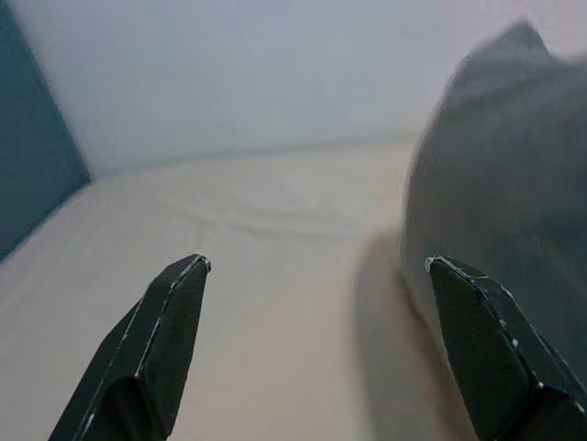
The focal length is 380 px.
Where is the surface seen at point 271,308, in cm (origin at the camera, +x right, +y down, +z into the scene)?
(-2.7, 10.3, 44.0)

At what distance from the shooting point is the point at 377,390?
0.332 m

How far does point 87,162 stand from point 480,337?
0.979m

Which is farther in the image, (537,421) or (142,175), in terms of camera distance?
(142,175)

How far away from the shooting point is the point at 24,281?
59.1cm

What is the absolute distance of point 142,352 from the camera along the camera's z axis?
6.9cm

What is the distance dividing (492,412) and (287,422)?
0.936 ft

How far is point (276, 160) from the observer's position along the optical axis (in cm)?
82.3

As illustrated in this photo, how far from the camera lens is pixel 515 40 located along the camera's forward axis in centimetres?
25.9

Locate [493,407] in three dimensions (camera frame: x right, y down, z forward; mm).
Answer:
(40, 38, 76)

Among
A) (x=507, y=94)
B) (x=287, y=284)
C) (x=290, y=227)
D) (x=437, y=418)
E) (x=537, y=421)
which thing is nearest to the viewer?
(x=537, y=421)

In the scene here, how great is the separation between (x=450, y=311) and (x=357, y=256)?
398 mm

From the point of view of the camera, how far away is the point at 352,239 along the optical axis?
531 mm

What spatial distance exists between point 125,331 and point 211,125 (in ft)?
2.681

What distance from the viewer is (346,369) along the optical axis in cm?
35.4

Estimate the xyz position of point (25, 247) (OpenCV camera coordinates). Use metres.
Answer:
(-0.488, 0.050, 0.678)

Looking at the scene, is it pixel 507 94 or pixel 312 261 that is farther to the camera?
pixel 312 261

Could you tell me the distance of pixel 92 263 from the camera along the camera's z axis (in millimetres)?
601

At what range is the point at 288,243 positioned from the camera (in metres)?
0.549

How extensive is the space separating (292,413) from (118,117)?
75.9cm

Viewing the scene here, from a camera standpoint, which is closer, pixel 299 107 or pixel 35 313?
pixel 35 313

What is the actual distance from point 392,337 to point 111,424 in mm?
347

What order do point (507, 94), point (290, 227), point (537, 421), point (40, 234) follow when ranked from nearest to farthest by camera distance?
point (537, 421)
point (507, 94)
point (290, 227)
point (40, 234)
